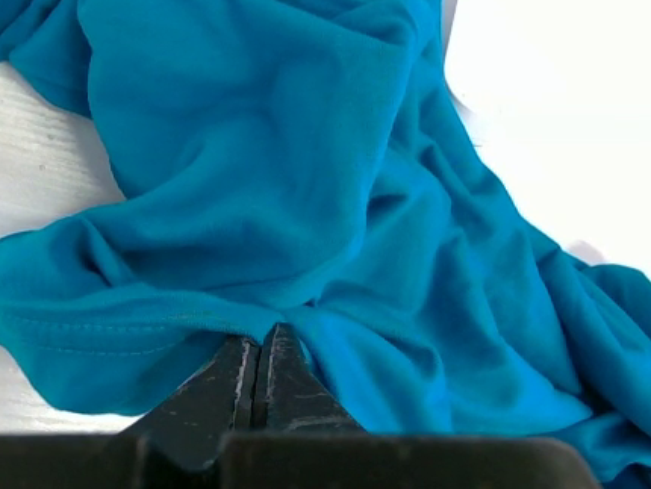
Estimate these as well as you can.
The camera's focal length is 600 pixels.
What's the distance to the spot at (329, 38) from the camera position?
A. 7.3 cm
B. 3.4 cm
C. 33.3 cm
D. 15.6 cm
D.
What's the distance to the spot at (427, 74) from the camera position?
A. 20.4 cm
B. 34.1 cm
A.
What's the distance to the spot at (585, 255) from the camera position?
A. 31.1 cm
B. 50.0 cm
A.
What's the distance to the spot at (239, 23) from the camera position?
A. 7.7 cm
B. 72.7 cm
C. 16.3 cm
D. 34.4 cm
C.
What's the distance to the spot at (459, 271) from the camera position?
A. 22.0 cm
B. 14.0 cm
A.
What's the distance to the spot at (592, 382) from the camera position?
A. 26.0 cm
B. 14.4 cm
C. 47.0 cm
D. 7.9 cm
A.
The spot at (236, 338): less than 27 cm from camera?
A. No
B. Yes
B.
